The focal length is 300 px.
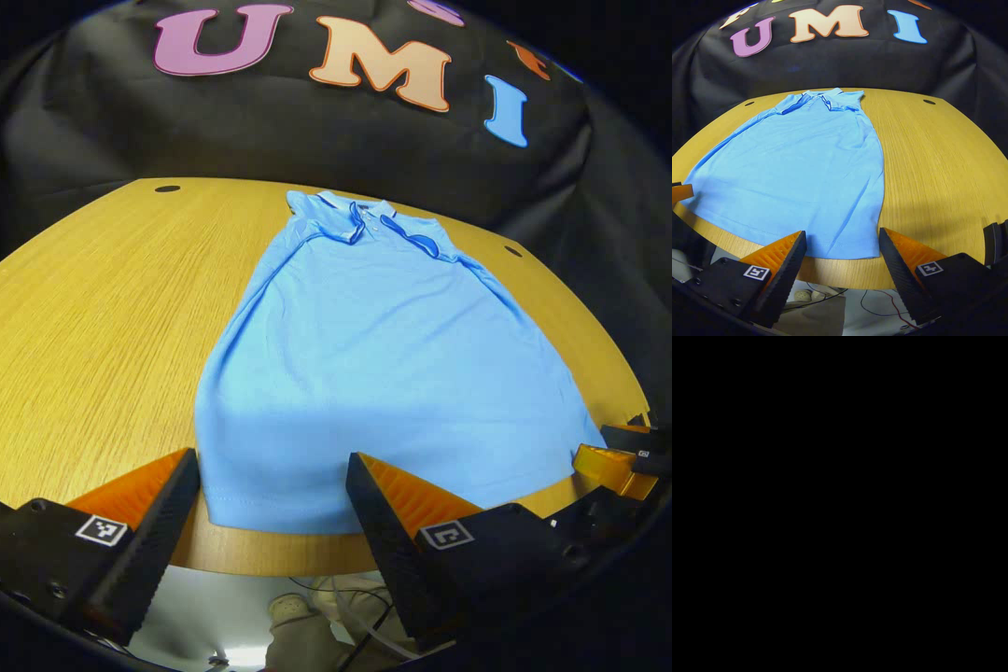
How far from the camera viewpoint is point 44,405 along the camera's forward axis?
115 mm

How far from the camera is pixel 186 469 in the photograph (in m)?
0.111

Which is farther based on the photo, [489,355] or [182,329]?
[489,355]

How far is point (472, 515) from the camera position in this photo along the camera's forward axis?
0.254ft

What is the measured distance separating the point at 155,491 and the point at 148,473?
0.017 meters

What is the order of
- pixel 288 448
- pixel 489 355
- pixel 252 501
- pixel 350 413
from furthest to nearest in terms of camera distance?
pixel 489 355 > pixel 350 413 > pixel 288 448 > pixel 252 501

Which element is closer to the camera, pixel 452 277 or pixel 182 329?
pixel 182 329

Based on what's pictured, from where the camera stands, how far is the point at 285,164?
59.0 centimetres

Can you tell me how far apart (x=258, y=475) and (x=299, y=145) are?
0.716 meters

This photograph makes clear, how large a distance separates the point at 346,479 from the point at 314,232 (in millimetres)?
357

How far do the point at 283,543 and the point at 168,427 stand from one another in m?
0.096

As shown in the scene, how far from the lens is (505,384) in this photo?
0.783ft

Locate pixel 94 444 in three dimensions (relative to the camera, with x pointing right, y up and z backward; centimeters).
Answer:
(-13.0, -7.0, -11.4)

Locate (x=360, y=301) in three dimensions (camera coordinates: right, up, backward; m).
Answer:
(0.024, 0.038, -0.285)

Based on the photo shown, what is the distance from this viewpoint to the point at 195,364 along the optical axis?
0.181 metres

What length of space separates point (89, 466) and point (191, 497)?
0.063 metres

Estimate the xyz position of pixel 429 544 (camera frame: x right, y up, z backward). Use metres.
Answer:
(0.031, -0.066, -0.063)

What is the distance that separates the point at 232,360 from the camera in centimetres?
18.9

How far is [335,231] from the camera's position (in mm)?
411

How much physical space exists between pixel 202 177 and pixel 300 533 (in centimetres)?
77.7

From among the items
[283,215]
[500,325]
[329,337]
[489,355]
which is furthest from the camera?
[283,215]

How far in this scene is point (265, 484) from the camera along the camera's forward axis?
0.437ft

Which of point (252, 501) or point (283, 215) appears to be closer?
point (252, 501)
